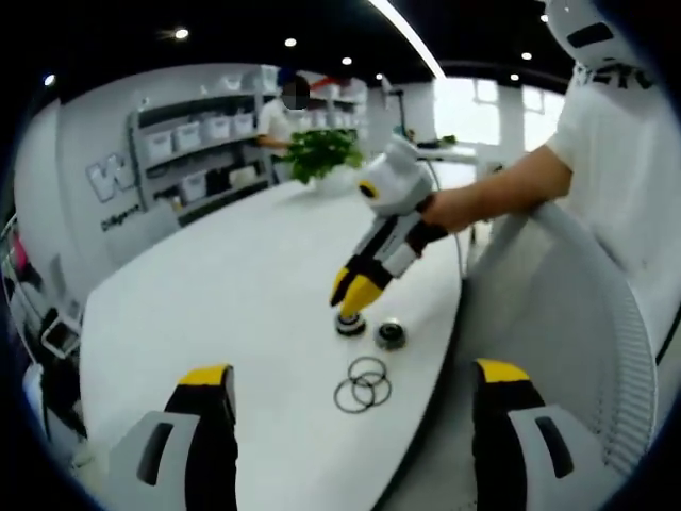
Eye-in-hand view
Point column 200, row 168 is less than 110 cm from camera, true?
no

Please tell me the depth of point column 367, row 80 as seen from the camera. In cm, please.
It's about 399.4 cm away.

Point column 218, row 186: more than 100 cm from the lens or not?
yes

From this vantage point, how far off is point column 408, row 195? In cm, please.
Point column 408, row 195 sits about 21.6 cm away.

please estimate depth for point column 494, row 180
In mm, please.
248 mm, roughly.

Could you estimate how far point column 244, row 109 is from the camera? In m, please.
I'd say 2.156 m.

